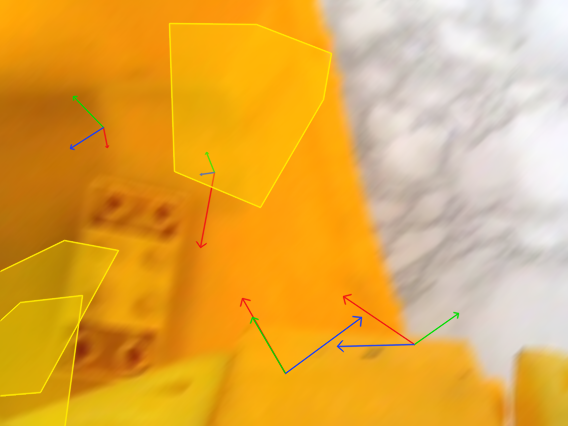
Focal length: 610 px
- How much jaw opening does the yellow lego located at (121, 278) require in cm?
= 3.2
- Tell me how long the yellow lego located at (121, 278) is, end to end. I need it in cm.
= 6.3
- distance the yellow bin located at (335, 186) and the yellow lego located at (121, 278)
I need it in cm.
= 7.8
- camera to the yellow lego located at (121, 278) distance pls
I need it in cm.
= 19.7
